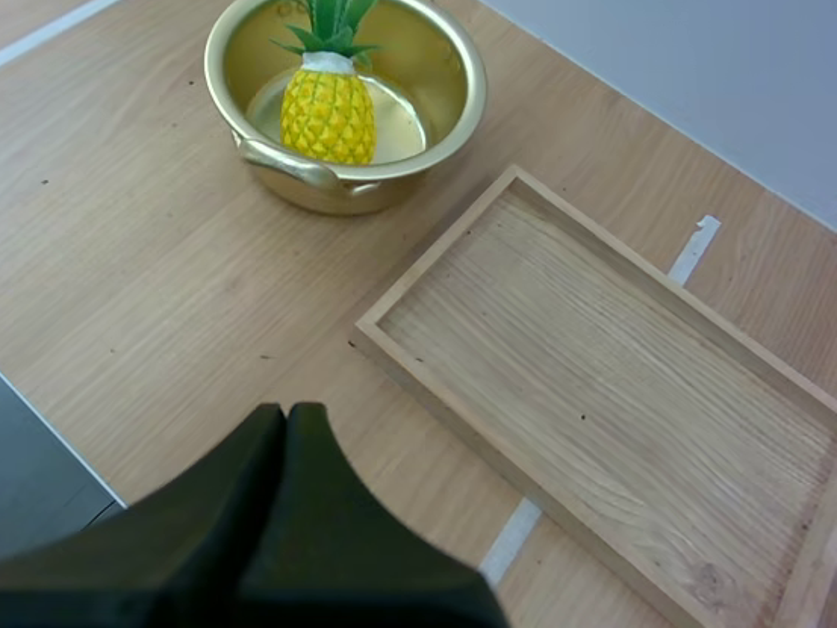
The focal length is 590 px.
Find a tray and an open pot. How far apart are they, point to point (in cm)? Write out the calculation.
Tray: pixel (595, 357), depth ≈ 34.4 cm
Open pot: pixel (383, 188), depth ≈ 34.0 cm
Gap in the image plane ≈ 16.0 cm
Depth gap = 34.4 − 34.0 = 0.4 cm
Total distance = √(gap in the image plane² + depth gap²) = √(16.0² + 0.4²) = 16.0 cm
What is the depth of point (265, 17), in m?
0.370
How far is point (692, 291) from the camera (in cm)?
38.5
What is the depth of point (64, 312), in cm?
32.6
